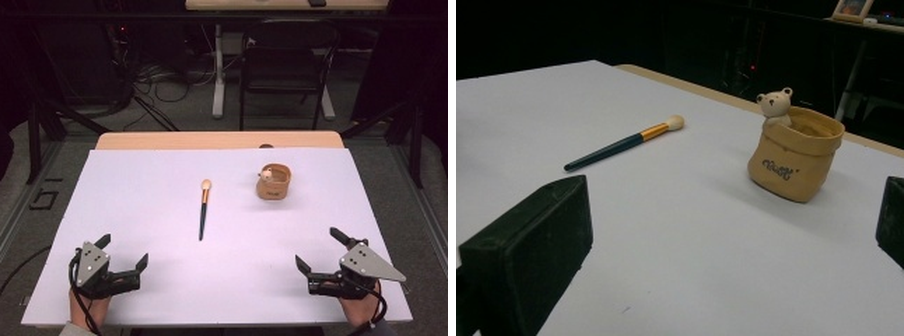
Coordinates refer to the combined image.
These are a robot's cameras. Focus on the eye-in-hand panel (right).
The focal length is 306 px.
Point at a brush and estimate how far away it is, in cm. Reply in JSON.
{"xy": [621, 143], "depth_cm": 36.5}
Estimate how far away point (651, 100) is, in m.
0.526
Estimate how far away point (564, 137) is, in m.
0.388
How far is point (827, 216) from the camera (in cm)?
30.0
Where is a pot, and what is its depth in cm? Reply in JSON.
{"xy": [795, 161], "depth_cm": 29.0}
